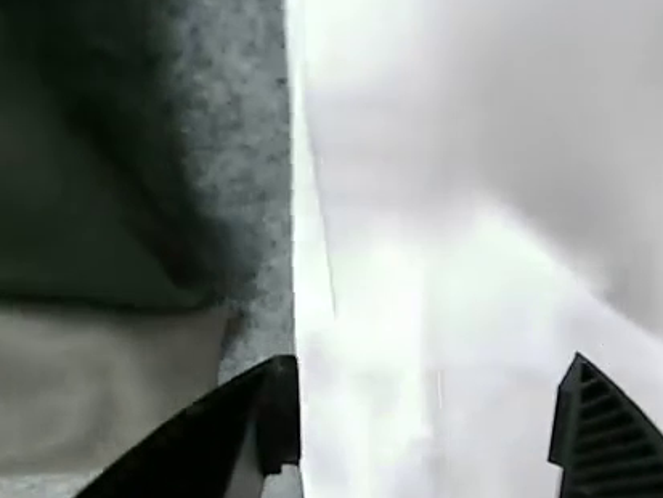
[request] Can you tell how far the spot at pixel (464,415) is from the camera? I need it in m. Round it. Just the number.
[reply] 0.16
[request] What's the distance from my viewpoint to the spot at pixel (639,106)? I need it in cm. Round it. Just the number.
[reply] 12
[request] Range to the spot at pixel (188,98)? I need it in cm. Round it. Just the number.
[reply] 11
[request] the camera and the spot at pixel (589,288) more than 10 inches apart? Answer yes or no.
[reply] No
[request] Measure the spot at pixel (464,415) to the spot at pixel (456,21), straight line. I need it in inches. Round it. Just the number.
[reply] 3
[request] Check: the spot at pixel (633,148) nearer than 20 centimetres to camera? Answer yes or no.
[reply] Yes
